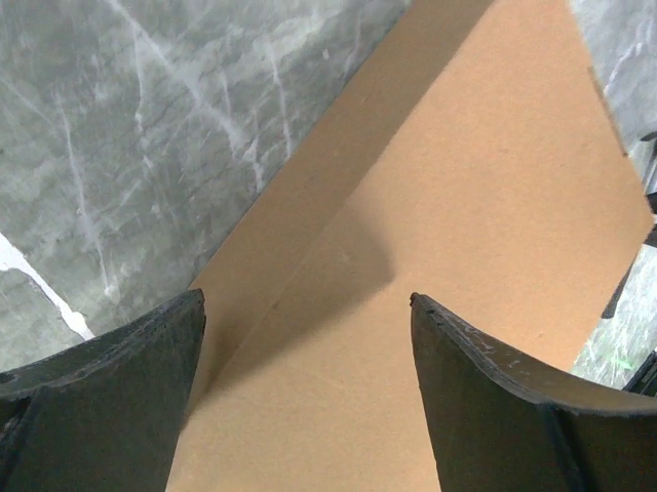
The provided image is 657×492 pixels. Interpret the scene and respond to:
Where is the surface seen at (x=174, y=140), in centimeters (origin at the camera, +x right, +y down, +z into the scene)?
(-6.0, -4.1, 17.2)

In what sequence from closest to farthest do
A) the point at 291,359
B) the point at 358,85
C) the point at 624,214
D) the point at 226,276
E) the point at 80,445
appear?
the point at 80,445 < the point at 291,359 < the point at 226,276 < the point at 358,85 < the point at 624,214

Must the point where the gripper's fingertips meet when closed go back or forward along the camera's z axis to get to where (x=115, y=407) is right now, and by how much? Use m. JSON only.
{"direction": "back", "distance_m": 0.063}

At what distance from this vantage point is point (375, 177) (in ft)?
0.492

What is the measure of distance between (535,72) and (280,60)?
0.105m

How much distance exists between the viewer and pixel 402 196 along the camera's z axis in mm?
157

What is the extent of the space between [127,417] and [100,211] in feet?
0.317

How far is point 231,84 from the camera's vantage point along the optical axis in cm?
17.9

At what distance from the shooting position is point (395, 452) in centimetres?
18.3

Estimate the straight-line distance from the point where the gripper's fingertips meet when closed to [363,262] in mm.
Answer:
24

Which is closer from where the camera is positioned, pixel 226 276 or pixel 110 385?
pixel 110 385

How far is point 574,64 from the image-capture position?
0.630 feet

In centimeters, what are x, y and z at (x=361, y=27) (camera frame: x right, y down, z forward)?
(1.5, -10.1, 20.5)

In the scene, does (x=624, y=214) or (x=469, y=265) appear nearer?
(x=469, y=265)

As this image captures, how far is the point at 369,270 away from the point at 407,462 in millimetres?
91

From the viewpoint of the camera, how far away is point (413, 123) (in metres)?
0.154

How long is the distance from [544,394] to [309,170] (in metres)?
0.129

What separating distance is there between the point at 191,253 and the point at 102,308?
0.040 metres

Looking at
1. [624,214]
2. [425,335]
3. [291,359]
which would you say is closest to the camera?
[425,335]

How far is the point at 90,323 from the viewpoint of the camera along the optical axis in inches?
6.69

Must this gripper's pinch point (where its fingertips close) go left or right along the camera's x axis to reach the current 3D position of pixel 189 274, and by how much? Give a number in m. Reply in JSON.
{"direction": "left", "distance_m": 0.051}

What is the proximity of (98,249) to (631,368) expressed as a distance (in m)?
0.509

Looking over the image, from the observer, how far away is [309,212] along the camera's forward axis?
0.158 m

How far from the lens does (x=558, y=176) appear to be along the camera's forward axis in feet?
0.667

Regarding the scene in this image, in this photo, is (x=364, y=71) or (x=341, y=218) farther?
(x=364, y=71)

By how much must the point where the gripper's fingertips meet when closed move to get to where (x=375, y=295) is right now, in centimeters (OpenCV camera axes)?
(2.4, 0.0, 1.1)

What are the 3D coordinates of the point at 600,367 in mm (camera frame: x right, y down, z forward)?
(255, 114, 414)
